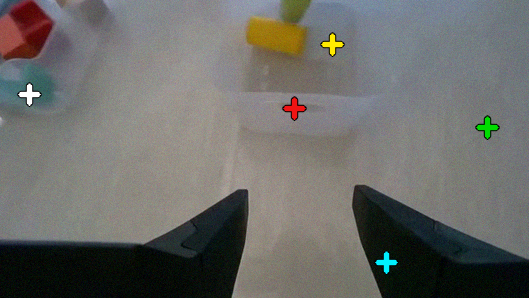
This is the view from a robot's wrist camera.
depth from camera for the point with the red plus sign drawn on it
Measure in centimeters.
Approximately 21.3 centimetres.
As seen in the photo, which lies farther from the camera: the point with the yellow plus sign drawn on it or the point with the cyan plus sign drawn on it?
The point with the yellow plus sign drawn on it, by depth.
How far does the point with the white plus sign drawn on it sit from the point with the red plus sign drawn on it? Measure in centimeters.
26.9 centimetres or so.
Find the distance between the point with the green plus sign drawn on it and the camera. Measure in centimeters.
Estimated at 25.5 centimetres.
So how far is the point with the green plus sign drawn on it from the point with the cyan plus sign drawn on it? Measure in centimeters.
About 25.5 centimetres apart.
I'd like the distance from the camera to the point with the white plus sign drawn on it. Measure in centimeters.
Approximately 27.5 centimetres.
